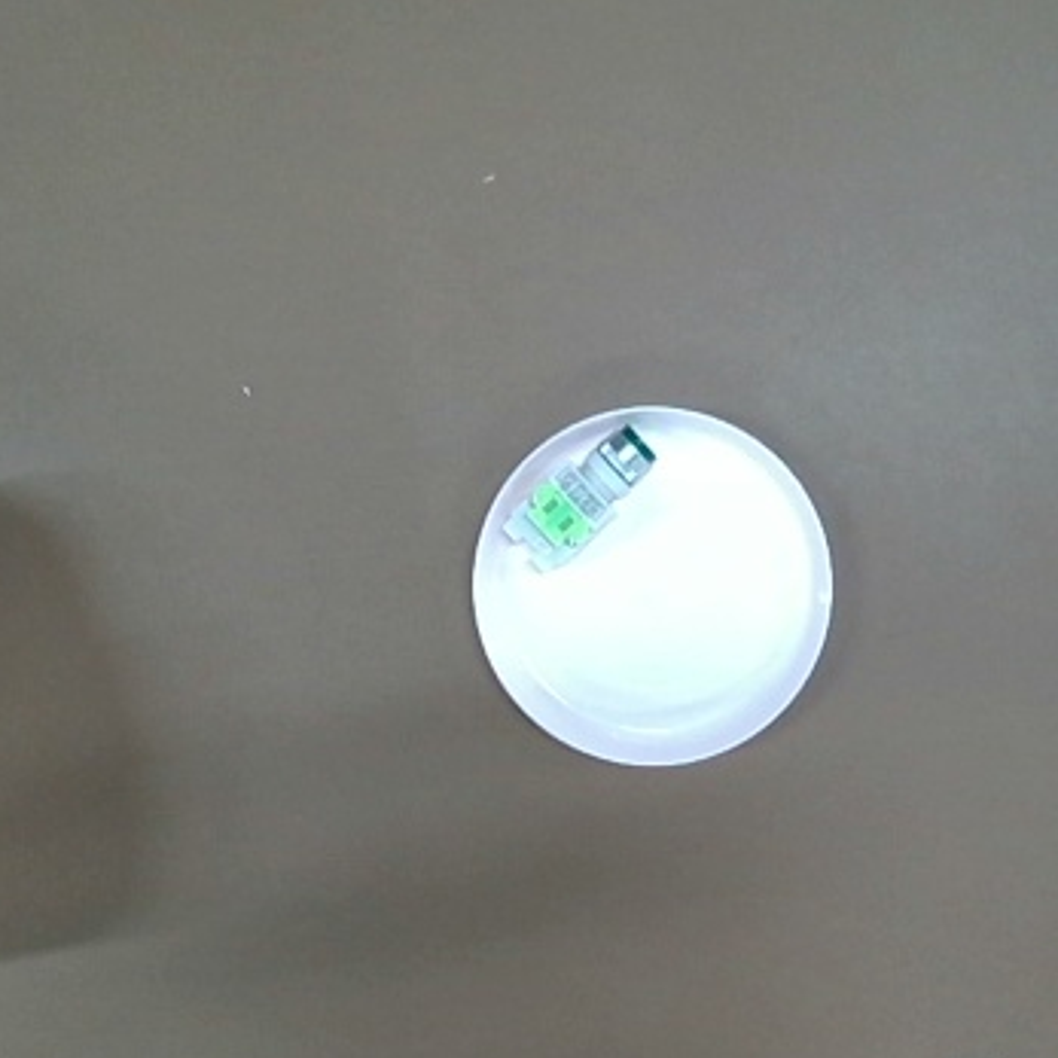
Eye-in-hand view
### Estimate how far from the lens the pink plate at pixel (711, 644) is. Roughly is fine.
~62 centimeters

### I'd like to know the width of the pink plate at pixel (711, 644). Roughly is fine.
~19 centimeters

